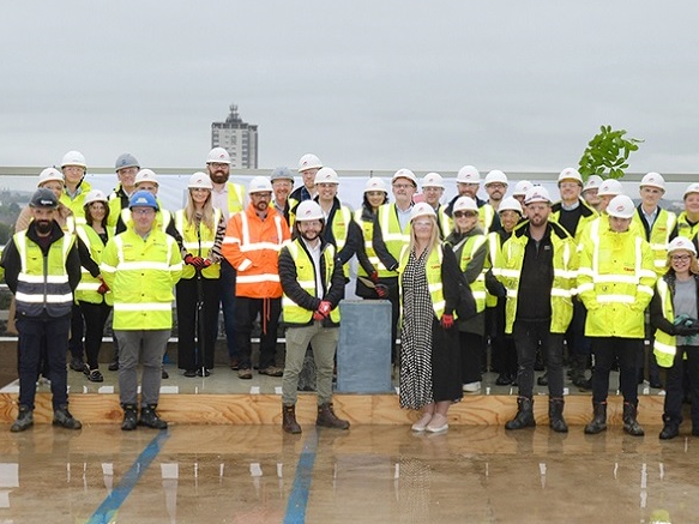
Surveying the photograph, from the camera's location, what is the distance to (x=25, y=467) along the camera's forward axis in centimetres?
800

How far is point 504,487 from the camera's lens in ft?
23.9

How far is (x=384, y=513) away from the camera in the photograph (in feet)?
21.7

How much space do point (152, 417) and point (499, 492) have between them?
139 inches

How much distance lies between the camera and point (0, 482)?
755cm

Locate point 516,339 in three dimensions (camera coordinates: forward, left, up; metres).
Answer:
(9.25, -1.51, -0.71)

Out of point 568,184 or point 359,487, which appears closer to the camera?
point 359,487

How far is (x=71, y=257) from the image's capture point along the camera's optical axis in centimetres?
935

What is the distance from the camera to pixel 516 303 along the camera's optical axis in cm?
923

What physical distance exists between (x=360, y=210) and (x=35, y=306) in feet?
11.4

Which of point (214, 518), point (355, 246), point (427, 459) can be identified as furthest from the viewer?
point (355, 246)

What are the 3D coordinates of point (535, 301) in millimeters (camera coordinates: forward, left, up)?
(9108, -1661, -353)

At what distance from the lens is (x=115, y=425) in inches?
374

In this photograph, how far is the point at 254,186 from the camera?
32.7ft

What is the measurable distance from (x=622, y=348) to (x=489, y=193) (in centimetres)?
238

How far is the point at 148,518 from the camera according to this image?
6.55 m

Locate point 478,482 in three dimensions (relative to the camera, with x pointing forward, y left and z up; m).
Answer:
(7.42, -0.94, -1.60)

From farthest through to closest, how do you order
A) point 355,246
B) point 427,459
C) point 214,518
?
point 355,246
point 427,459
point 214,518

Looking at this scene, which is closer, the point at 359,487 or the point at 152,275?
the point at 359,487

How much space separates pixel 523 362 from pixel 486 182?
7.20 feet

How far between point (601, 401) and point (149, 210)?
4.37 meters

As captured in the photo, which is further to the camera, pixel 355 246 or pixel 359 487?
pixel 355 246

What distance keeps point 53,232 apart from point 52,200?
29 cm
